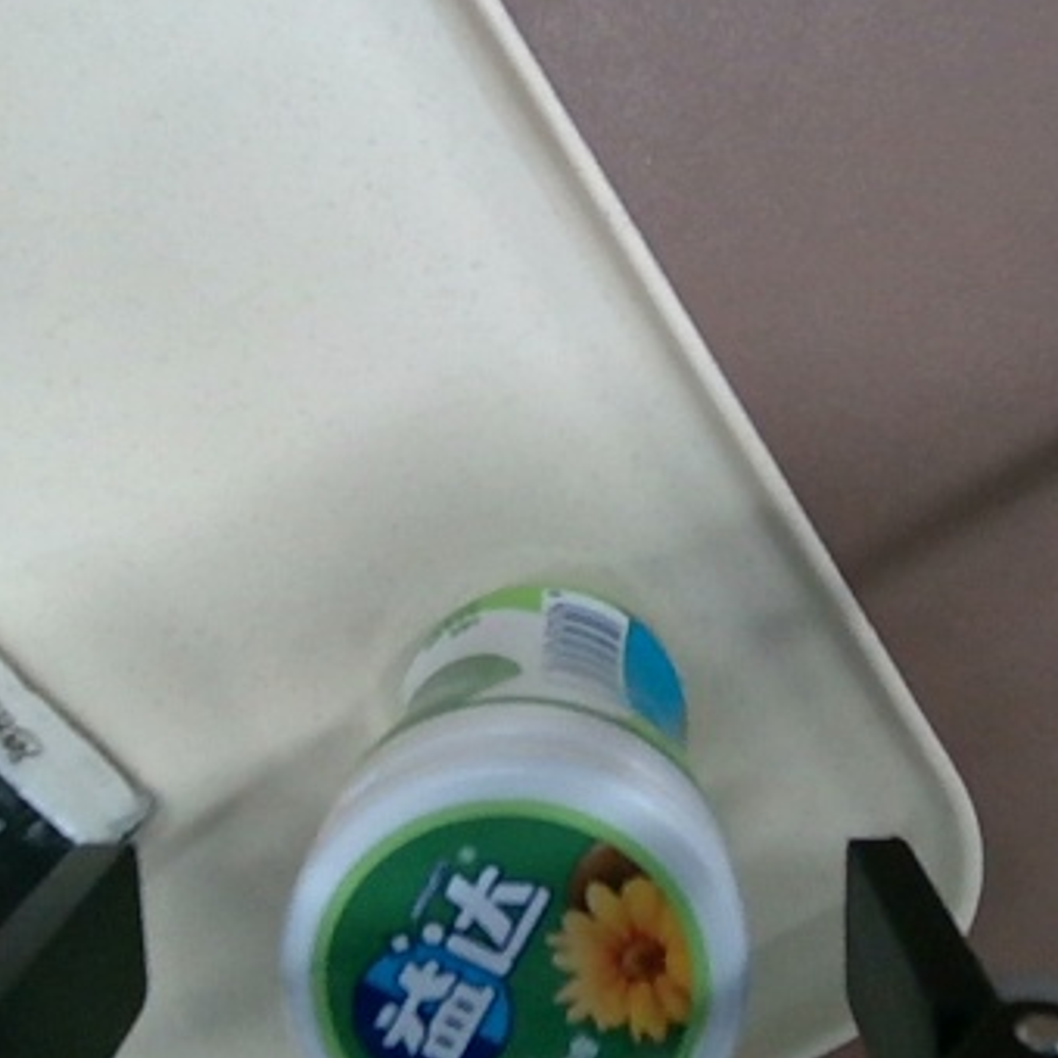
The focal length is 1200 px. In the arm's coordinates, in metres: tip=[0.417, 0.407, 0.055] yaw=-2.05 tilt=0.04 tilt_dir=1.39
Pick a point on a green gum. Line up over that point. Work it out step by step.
Green gum: at (514, 941)
Spot straight below the gripper: (505, 852)
Offset right in the image ≈ 0.004 m
Offset up in the image ≈ 0.000 m
Image right, in the arm's axes = (cos(yaw), sin(yaw)) = (cos(-2.05), sin(-2.05)) = (-0.461, -0.887)
Image up, in the arm's axes = (-sin(yaw), cos(yaw)) = (0.887, -0.461)
Move = offset right · image right + offset up · image up = 0.004 · (-0.461, -0.887) + 0.000 · (0.887, -0.461) = (-0.002, -0.004) m
New position = tip + move = (0.417, 0.407) + (-0.002, -0.004) = (0.415, 0.403) m
Distance to move = √((-0.002)² + (-0.004)²) = 0.004 m
Lined up to begin with (within 0.02 m)? 0.004 < 0.02, so yes
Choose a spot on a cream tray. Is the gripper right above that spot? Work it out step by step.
Cream tray: at (259, 315)
Spot straight below the gripper: (505, 852)
Offset right in the image ≈ -0.047 m
Offset up in the image ≈ 0.068 m
Image right, in the arm's axes = (cos(yaw), sin(yaw)) = (cos(-2.05), sin(-2.05)) = (-0.461, -0.887)
Image up, in the arm's axes = (-sin(yaw), cos(yaw)) = (0.887, -0.461)
Move = offset right · image right + offset up · image up = -0.047 · (-0.461, -0.887) + 0.068 · (0.887, -0.461) = (0.082, 0.010) m
New position = tip + move = (0.417, 0.407) + (0.082, 0.010) = (0.499, 0.417) m
Distance to move = √(0.082² + 0.010²) = 0.083 m
Lined up (within 0.02 m)? 0.083 ≥ 0.02, so no
